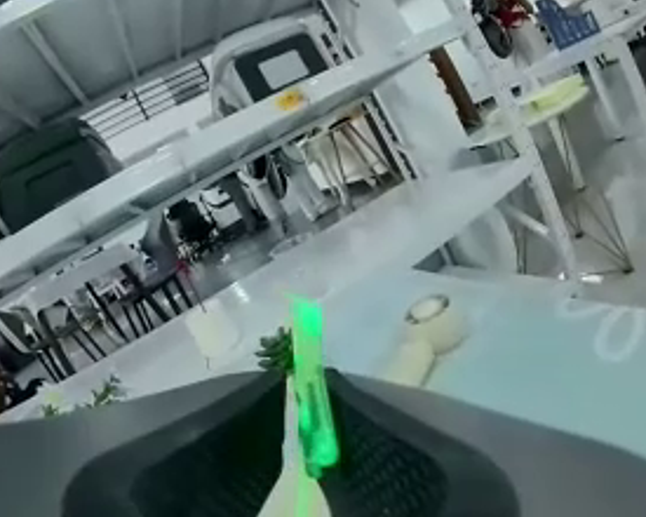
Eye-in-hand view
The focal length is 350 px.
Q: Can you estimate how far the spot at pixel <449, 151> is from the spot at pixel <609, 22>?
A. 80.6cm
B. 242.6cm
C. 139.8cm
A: C. 139.8cm
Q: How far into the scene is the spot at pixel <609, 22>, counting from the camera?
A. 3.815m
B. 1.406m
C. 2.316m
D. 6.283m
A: B. 1.406m
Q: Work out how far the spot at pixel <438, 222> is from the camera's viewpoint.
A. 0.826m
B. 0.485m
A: A. 0.826m
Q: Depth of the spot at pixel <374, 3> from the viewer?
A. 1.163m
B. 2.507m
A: A. 1.163m
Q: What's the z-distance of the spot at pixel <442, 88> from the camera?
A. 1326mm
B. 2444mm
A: A. 1326mm
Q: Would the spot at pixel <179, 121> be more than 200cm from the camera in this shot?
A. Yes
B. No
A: A. Yes
